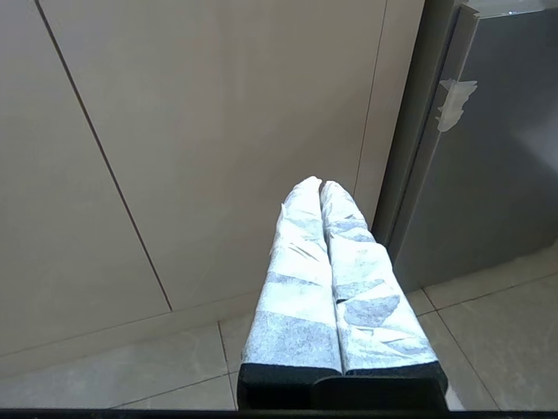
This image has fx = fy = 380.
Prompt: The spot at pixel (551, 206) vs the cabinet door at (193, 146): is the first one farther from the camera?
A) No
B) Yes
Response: B

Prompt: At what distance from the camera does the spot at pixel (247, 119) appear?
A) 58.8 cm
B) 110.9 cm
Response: A

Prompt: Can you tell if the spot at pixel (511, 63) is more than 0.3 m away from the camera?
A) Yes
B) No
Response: A

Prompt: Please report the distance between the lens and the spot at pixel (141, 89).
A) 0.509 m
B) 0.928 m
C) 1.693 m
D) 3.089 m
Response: A

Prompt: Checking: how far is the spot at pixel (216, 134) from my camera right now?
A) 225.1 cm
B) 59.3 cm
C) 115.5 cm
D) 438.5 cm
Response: B

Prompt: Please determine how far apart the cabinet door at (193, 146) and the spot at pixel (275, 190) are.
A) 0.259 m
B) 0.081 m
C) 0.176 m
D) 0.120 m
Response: C

